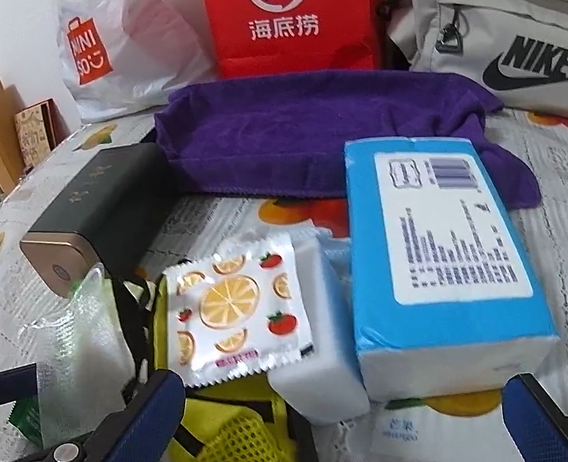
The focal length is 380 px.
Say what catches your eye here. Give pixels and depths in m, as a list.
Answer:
- purple towel (311, 137): 0.375 m
- blue tissue pack (440, 266): 0.156 m
- white Miniso bag (115, 21): 0.414 m
- fruit-print sachet (238, 315): 0.158 m
- white sponge block (323, 377): 0.138 m
- grey Nike pouch (526, 39): 0.331 m

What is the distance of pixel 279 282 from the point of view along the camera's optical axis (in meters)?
0.164

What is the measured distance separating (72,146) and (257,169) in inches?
15.68

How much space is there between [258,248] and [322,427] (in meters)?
0.093

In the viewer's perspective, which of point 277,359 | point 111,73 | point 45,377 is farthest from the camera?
point 111,73

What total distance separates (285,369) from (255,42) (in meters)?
0.461

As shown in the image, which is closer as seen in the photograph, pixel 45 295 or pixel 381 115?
pixel 45 295

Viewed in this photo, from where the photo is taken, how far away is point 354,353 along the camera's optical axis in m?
0.151

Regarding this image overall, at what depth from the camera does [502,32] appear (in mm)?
341

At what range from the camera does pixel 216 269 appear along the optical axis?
178 mm

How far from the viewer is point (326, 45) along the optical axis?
1.461 ft

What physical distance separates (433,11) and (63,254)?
461mm

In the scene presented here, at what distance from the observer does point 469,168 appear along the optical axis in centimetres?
20.7

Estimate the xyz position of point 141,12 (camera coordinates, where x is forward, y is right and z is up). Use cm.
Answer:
(43.1, -20.5, 29.9)

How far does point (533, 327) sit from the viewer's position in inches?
4.99

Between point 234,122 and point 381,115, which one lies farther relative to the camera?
point 234,122

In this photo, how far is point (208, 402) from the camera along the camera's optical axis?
14.3 centimetres

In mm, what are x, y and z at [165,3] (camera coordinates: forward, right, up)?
(460, -183, 330)
